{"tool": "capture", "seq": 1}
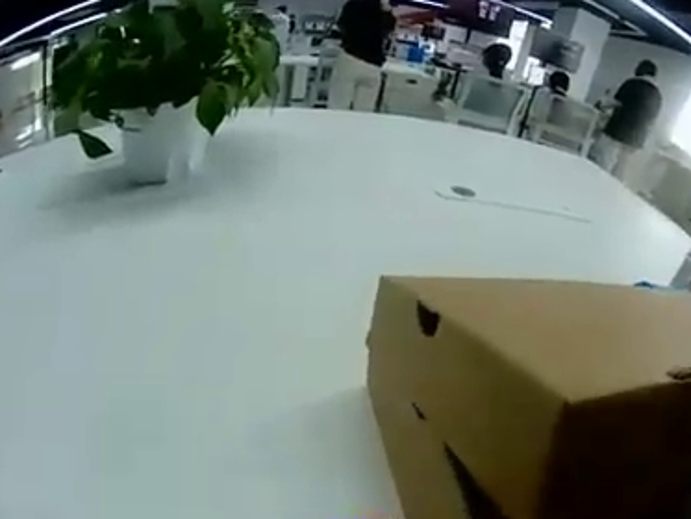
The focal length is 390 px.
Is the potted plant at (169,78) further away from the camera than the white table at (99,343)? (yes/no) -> Yes.
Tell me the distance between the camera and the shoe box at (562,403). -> Approx. 2.7 in.
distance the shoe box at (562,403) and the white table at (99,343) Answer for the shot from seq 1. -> Approx. 13.1 in.
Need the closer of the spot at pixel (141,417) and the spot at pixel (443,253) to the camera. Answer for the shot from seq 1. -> The spot at pixel (141,417).
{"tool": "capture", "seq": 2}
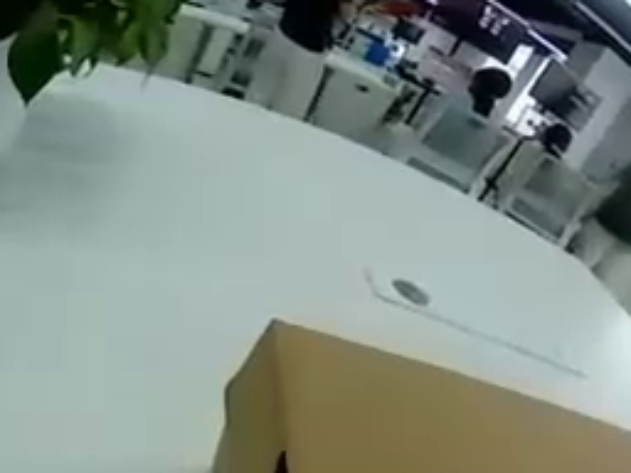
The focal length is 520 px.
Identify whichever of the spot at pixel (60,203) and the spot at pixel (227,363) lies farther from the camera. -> The spot at pixel (60,203).
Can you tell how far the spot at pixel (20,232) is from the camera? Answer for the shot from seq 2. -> Approx. 13.4 in.
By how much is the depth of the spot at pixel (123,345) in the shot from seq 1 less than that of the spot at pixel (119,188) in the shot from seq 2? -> 7.0 in.
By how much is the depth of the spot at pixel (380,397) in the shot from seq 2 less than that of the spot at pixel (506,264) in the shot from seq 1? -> 10.3 in.
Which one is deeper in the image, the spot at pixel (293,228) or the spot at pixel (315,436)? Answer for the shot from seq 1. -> The spot at pixel (293,228).
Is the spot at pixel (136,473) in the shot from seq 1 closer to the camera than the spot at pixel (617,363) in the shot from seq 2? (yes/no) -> Yes.
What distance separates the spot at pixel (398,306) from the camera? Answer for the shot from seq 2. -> Approx. 18.3 in.
